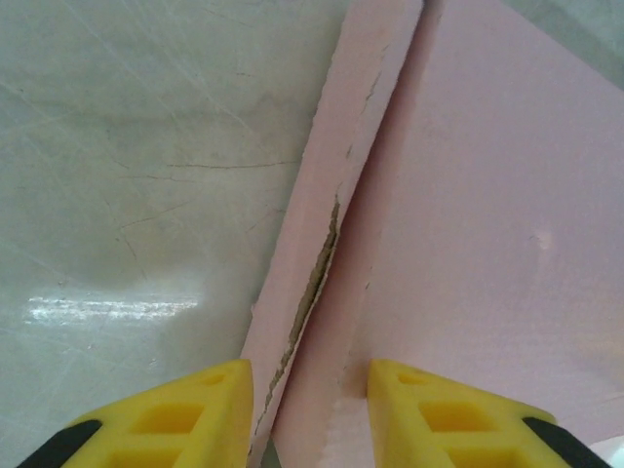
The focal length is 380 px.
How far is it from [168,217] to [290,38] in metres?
0.056

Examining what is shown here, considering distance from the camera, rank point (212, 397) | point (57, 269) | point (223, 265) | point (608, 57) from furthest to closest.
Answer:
point (608, 57) > point (223, 265) > point (57, 269) > point (212, 397)

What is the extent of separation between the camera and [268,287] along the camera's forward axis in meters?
0.119

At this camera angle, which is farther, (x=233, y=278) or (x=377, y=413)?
(x=233, y=278)

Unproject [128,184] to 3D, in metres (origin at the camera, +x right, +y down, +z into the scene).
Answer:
(-0.044, -0.012, 0.093)

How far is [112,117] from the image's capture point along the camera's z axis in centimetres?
8.6

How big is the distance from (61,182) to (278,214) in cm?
5.6

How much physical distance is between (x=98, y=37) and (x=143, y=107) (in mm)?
16

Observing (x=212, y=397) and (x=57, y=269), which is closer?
(x=212, y=397)

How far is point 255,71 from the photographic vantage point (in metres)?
0.096

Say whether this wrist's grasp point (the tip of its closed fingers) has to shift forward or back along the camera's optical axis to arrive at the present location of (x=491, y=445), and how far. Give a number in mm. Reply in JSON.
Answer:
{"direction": "back", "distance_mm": 36}

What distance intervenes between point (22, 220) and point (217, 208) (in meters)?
0.045

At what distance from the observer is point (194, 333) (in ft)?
0.393

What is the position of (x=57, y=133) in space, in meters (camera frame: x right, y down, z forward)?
(-0.054, -0.022, 0.083)

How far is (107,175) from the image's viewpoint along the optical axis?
0.297ft

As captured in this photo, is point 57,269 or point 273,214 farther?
point 273,214

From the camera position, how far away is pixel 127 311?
0.350ft

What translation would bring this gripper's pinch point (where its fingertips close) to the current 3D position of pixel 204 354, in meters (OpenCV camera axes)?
(-0.034, 0.004, 0.032)

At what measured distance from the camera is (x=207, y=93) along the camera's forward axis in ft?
0.306

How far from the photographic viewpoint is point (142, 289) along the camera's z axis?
106 mm

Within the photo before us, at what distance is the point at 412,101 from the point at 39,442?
0.485 feet

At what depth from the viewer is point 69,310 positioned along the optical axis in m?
0.099

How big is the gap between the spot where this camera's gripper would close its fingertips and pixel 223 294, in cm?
4.1

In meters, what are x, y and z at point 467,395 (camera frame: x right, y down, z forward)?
(0.030, 0.030, 0.071)

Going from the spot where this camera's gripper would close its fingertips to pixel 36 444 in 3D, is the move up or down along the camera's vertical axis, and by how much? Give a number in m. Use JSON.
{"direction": "down", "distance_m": 0.026}

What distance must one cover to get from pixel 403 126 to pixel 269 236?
52 millimetres

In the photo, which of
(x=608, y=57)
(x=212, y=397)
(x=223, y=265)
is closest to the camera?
(x=212, y=397)
